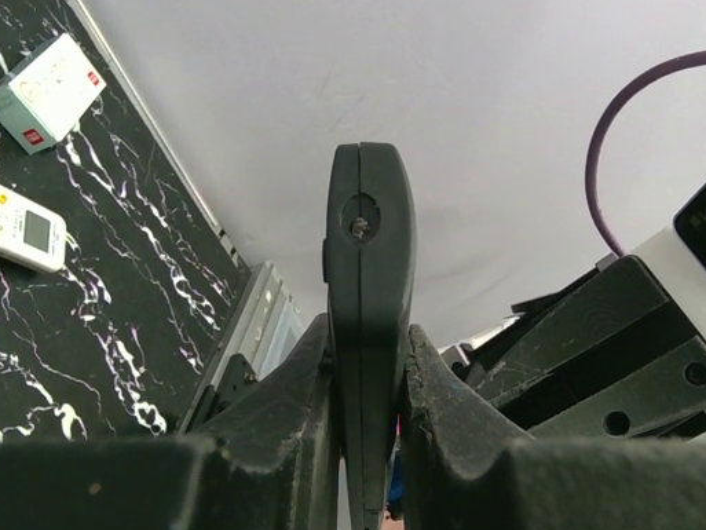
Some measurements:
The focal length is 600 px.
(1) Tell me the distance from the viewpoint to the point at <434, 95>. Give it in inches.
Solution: 27.4 in
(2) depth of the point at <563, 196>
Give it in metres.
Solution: 0.751 m
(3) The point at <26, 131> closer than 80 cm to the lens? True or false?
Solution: true
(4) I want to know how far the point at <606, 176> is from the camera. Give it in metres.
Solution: 0.732 m
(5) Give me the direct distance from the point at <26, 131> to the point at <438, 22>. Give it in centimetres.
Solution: 42.5 cm
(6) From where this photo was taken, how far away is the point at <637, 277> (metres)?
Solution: 0.212 m
